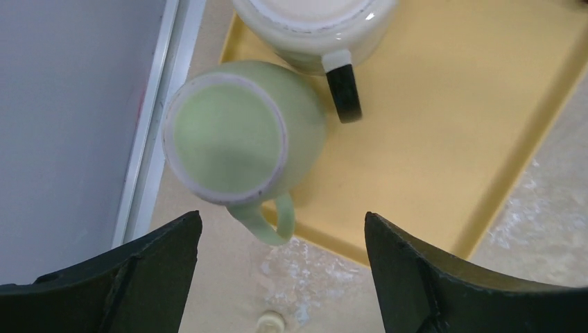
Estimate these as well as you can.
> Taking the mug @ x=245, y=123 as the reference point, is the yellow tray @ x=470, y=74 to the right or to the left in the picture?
right
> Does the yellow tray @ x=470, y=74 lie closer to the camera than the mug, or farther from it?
farther
